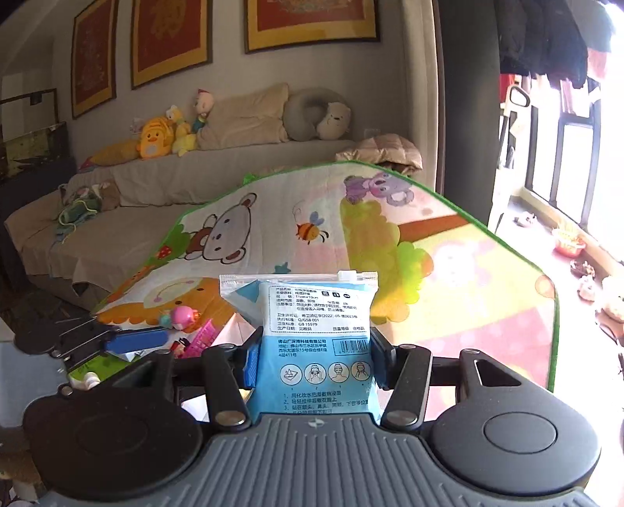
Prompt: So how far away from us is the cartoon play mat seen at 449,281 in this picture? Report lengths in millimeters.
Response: The camera is 432 millimeters from the cartoon play mat seen at 449,281.

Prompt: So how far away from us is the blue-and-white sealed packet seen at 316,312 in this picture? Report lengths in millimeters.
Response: The camera is 121 millimeters from the blue-and-white sealed packet seen at 316,312.

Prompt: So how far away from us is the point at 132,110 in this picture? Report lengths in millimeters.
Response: The camera is 1495 millimeters from the point at 132,110.

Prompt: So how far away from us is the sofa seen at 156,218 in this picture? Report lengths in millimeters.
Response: The camera is 1244 millimeters from the sofa seen at 156,218.

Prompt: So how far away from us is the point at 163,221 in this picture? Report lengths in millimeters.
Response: The camera is 1194 millimeters from the point at 163,221.

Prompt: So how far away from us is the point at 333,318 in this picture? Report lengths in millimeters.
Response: The camera is 120 millimeters from the point at 333,318.

